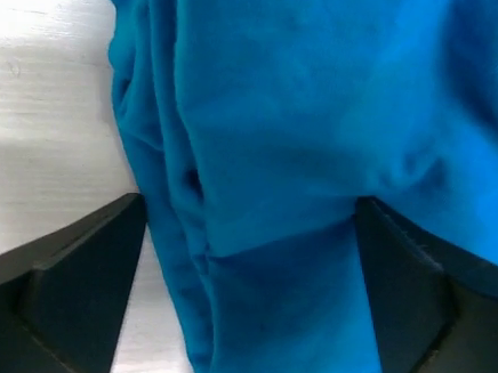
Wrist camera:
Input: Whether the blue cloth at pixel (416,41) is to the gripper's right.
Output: yes
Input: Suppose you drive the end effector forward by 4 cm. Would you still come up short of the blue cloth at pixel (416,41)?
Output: no
